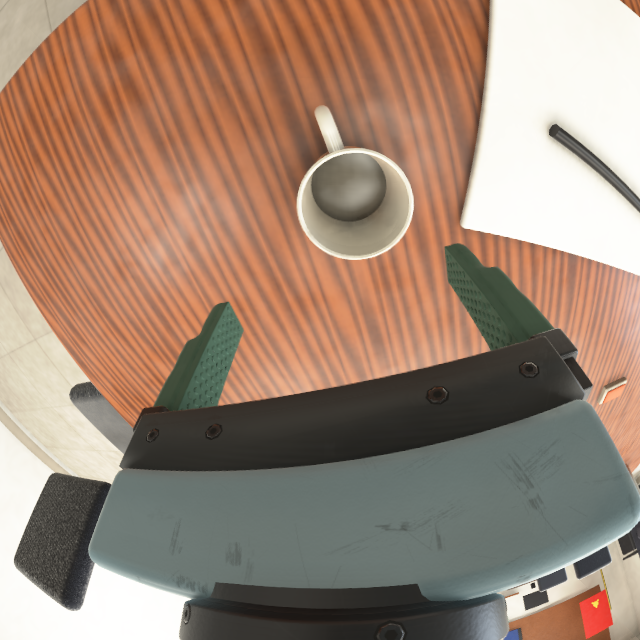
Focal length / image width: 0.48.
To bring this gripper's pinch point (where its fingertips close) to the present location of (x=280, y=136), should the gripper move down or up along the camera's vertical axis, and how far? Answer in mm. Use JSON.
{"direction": "up", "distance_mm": 152}

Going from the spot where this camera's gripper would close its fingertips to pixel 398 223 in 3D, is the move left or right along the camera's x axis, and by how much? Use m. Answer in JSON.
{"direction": "right", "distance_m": 0.050}

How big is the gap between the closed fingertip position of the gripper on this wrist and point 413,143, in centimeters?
19.1

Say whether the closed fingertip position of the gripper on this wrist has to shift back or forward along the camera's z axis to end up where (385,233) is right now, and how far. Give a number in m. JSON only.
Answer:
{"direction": "forward", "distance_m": 0.078}

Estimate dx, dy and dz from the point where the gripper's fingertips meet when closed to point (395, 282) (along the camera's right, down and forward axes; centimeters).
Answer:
(7.4, -2.6, 17.6)

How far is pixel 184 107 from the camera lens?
22.5 centimetres

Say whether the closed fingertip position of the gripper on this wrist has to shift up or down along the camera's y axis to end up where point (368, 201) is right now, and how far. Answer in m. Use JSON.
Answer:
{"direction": "up", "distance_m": 0.096}

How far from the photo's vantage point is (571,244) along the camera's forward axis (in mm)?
272

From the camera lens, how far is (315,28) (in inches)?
7.25

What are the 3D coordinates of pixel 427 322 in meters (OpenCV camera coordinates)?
(0.129, 0.003, 0.356)

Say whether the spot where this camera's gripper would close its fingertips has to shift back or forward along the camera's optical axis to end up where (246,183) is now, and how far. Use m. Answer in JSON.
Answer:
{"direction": "forward", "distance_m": 0.119}

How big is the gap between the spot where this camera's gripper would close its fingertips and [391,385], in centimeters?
9.4

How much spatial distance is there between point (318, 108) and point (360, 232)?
11.2 centimetres

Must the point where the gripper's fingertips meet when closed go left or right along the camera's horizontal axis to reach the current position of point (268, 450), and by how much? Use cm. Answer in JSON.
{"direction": "left", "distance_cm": 1.9}

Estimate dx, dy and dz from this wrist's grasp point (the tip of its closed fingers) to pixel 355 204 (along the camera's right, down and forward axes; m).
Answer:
(0.025, -0.094, 0.124)

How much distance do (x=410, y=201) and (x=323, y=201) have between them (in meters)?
0.10

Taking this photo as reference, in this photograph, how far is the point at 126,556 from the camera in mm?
41

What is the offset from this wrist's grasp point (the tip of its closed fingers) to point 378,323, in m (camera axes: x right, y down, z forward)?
(0.060, 0.019, 0.207)

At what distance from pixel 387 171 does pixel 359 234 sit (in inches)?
2.35

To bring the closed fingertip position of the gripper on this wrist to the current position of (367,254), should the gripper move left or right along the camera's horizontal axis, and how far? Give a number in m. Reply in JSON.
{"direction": "right", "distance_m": 0.026}
